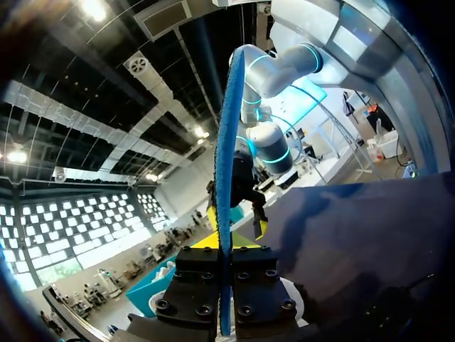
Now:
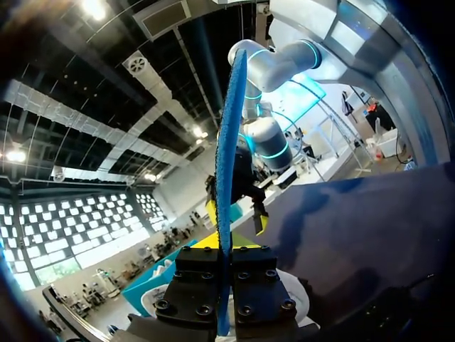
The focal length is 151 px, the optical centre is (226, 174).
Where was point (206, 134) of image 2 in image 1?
[207, 134]
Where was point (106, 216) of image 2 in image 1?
[107, 216]
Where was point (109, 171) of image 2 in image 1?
[111, 171]
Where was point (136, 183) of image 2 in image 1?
[138, 183]
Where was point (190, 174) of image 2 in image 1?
[191, 174]
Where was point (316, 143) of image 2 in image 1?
[317, 143]
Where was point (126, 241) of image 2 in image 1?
[127, 241]
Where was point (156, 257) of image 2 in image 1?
[158, 257]
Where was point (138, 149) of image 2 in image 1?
[140, 150]
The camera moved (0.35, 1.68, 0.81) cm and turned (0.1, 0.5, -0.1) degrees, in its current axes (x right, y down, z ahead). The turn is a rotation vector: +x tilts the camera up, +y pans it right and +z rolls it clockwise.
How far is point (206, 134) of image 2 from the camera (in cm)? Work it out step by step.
Match in image 1: (207, 134)
Lens distortion: small
Corrected for the turn = (207, 134) rotated by (-0.1, -0.5, 0.1) degrees = (206, 134)
Disparity in x = 206 - 206 = 0 px, too small to triangulate
Depth ≈ 802.1 cm
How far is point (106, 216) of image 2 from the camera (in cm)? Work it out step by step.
Match in image 1: (107, 216)
Lens distortion: too large to triangulate
Depth ≈ 570.3 cm
